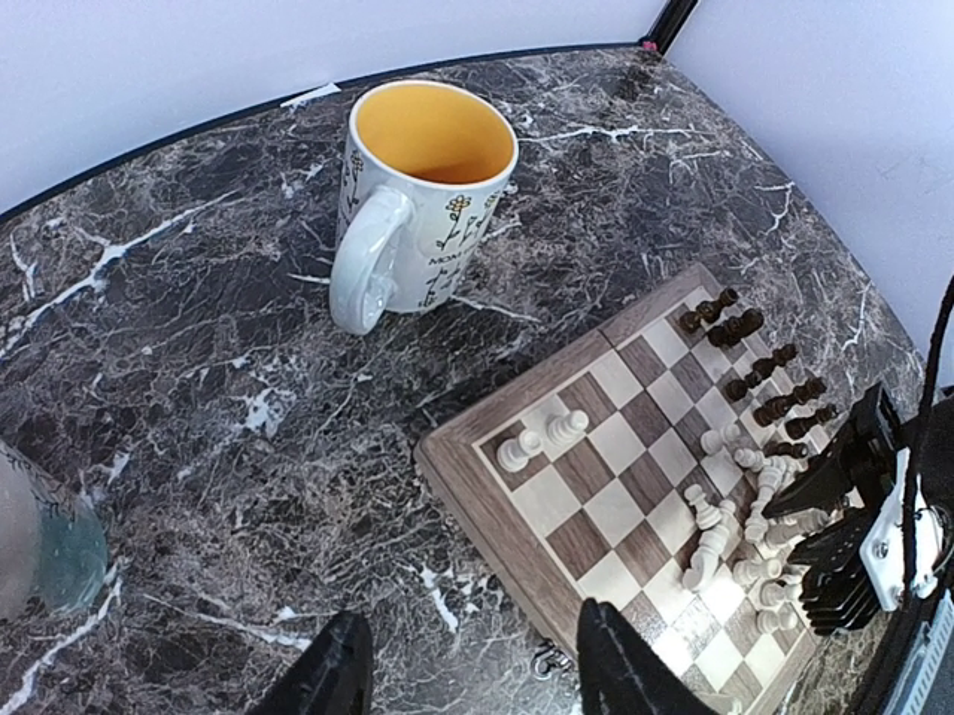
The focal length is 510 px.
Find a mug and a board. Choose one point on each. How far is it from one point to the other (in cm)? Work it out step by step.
Mug: pixel (428, 149), depth ≈ 28.3 cm
Board: pixel (594, 520), depth ≈ 27.1 cm
Gap across the image ≈ 23.3 cm
Depth gap = 28.3 − 27.1 = 1.2 cm
Total distance = √(gap across the image² + depth gap²) = √(23.3² + 1.2²) = 23.3 cm
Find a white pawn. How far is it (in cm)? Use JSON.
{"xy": [515, 453], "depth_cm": 26.2}
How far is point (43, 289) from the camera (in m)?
0.262
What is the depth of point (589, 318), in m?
0.366
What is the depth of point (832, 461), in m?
0.214
